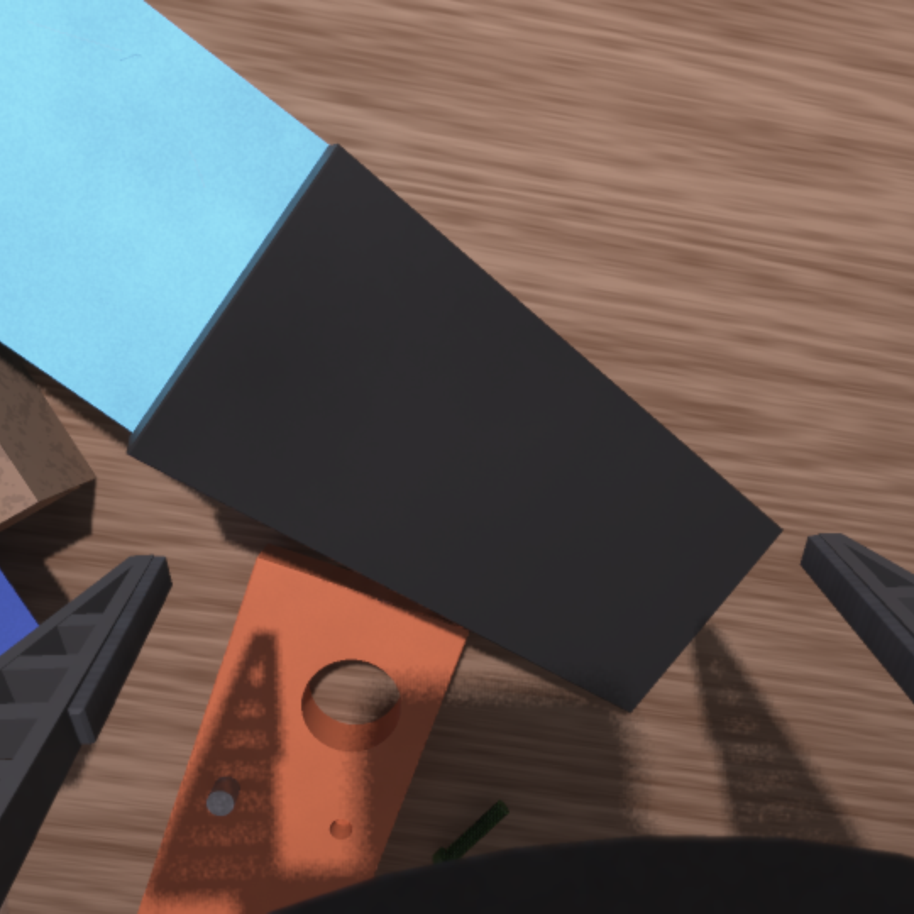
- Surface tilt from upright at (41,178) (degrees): 90°
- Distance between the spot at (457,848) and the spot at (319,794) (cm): 5 cm
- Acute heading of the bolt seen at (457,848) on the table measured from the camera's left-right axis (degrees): 45°
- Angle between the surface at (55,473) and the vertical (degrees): 0°
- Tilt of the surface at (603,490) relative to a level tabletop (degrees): 21°
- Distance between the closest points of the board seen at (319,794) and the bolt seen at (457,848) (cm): 2 cm
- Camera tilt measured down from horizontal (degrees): 80°
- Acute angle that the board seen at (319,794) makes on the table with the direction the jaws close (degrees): 68°
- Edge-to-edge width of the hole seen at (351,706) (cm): 3 cm
